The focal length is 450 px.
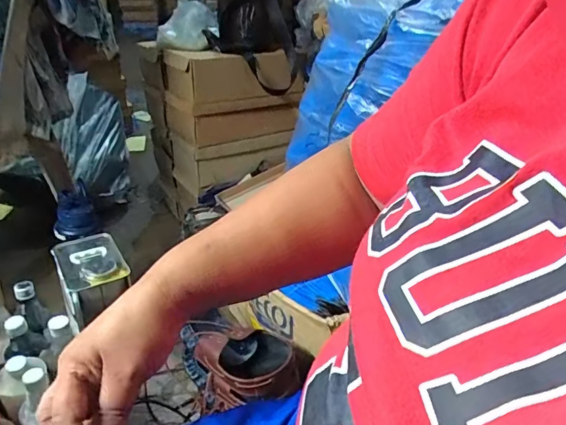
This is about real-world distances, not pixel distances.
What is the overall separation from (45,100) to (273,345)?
623mm

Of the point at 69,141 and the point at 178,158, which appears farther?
the point at 69,141

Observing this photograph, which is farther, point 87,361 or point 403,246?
point 87,361

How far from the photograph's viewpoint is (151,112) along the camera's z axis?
4.434 ft

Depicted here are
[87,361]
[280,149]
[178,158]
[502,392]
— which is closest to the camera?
[502,392]

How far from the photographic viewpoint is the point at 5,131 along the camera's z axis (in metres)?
0.816

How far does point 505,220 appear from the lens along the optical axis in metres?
0.173

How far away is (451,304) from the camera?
16.9 cm

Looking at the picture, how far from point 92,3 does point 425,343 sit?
923 millimetres

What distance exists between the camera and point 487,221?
177 millimetres

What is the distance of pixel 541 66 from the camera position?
0.183 meters

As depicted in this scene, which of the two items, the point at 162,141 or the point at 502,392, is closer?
the point at 502,392

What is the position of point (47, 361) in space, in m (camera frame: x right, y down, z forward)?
(-0.394, 0.249, 0.758)

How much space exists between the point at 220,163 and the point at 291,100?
0.251m

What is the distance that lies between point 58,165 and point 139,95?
1.543 meters

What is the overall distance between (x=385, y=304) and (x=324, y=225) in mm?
168

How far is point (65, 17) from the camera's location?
810 millimetres

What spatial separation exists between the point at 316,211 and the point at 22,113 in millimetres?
715

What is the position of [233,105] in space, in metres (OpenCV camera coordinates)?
(-0.119, -0.256, 1.088)

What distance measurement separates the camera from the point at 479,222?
17.8cm

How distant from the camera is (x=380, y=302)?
19.6cm

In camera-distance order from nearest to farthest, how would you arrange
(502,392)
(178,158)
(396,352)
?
(502,392) → (396,352) → (178,158)

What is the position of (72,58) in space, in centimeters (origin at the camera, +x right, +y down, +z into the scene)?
(-45.9, -33.5, 98.6)
